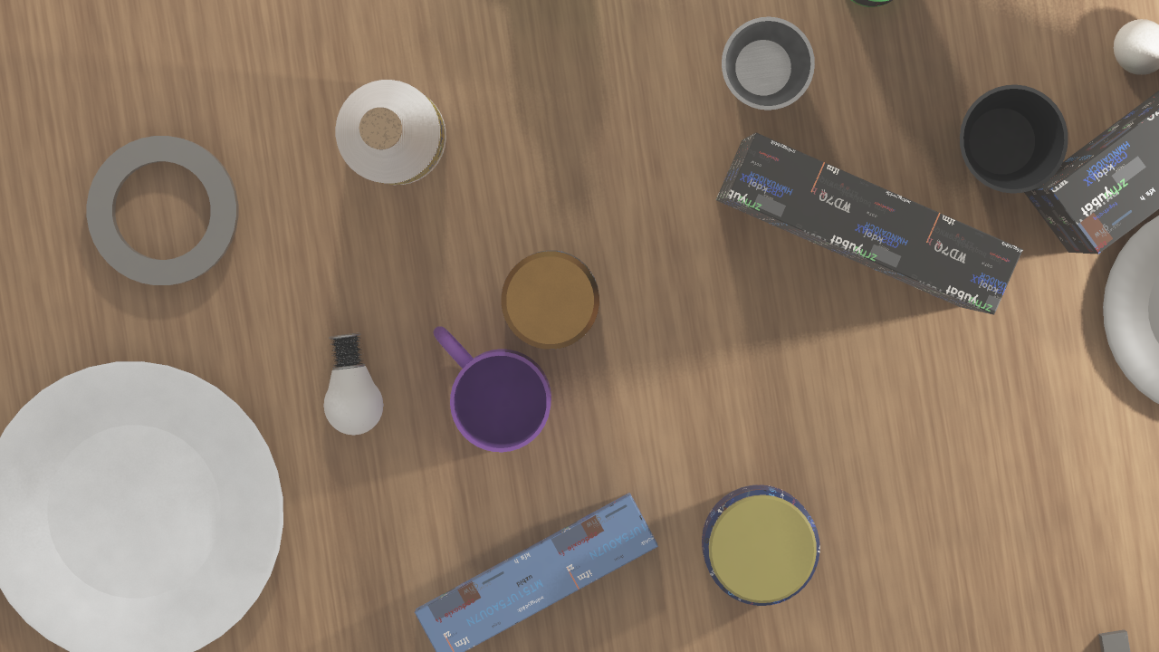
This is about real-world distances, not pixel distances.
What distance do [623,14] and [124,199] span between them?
41.2cm

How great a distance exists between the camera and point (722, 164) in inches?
145.43

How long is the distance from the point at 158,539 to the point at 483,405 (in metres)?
0.273

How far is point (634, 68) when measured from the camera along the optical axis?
3.693 meters

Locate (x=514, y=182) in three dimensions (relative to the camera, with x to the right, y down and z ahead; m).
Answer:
(-0.050, -0.111, 3.695)

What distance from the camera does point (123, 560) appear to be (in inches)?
145.57

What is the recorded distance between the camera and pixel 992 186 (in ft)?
11.770

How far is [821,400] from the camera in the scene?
369.8 centimetres

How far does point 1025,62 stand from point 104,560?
0.810 meters

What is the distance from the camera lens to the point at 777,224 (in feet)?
11.666

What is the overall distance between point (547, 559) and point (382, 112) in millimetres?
442

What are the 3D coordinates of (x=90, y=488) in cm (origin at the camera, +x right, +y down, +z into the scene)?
(-37.9, 12.6, 369.6)

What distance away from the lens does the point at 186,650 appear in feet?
12.072

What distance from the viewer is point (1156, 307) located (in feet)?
12.112
